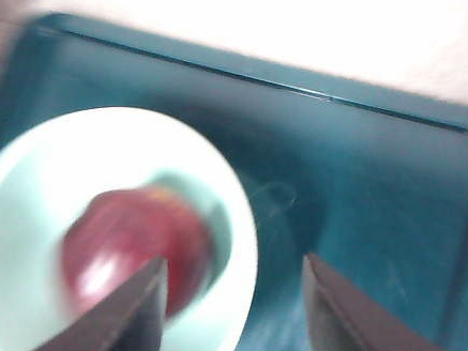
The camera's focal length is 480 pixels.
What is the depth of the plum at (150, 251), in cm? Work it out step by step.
Physical size ≈ 6.0 cm
Opposite edges: (61, 246), (211, 256)
Size in pixels = √((211 − 61)² + (256 − 246)²) = 150 px
Distance = focal length × physical size / size in pixels = 480 × 6.0 / 150 = 19.2 cm
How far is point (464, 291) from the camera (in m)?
0.20
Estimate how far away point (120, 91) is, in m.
0.26
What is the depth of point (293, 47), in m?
0.24
